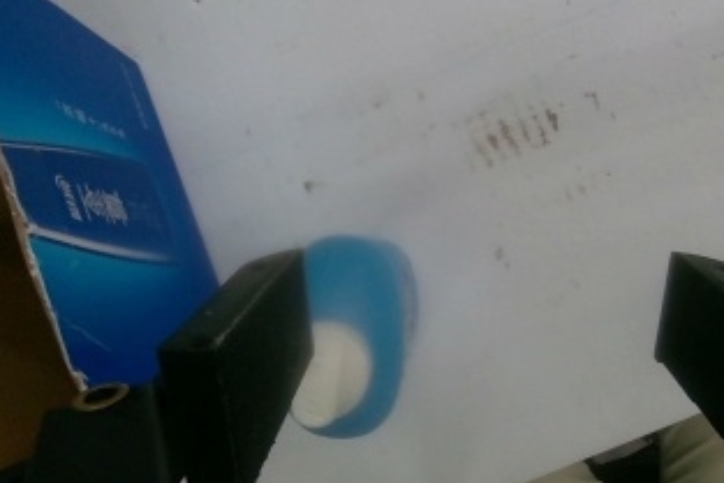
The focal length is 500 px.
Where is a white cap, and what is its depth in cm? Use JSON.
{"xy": [331, 394], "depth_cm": 16.4}
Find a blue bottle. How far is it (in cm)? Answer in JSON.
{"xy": [357, 269], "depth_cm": 20.1}
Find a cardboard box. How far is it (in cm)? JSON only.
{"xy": [79, 271], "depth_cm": 21.8}
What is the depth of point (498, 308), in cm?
36.2
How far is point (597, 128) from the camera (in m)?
0.36
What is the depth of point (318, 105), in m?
0.36
